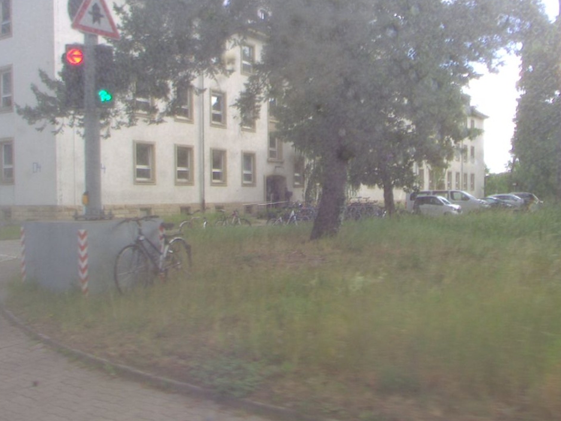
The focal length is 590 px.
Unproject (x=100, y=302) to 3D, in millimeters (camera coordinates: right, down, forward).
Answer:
(-2136, 1047, 7051)

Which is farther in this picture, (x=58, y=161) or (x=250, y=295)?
(x=58, y=161)

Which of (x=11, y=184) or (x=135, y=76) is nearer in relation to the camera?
(x=135, y=76)

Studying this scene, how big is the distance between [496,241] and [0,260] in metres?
11.4

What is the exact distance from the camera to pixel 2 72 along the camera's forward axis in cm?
3011

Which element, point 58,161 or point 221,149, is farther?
point 221,149

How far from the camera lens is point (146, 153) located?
108 feet

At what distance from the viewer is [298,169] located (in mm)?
46002

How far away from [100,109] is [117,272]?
7.88 ft

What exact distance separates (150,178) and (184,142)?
3.17 m

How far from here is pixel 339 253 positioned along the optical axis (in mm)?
12537

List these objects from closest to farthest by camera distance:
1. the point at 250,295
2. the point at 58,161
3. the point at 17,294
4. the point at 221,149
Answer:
the point at 250,295 < the point at 17,294 < the point at 58,161 < the point at 221,149

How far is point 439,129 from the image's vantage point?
1098 inches

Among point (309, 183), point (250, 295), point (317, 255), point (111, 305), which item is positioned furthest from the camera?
point (309, 183)

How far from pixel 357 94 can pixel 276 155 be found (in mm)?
28924

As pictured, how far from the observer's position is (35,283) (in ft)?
27.2

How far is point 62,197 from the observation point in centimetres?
2760

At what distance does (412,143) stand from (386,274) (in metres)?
20.0

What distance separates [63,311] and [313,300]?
114 inches

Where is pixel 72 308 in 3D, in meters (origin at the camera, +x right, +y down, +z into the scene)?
(-2.39, 1.08, 6.82)

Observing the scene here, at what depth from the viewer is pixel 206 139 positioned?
35.5 metres

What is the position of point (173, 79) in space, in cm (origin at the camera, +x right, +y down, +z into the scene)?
(-253, -298, 1392)

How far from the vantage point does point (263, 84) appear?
16584 mm
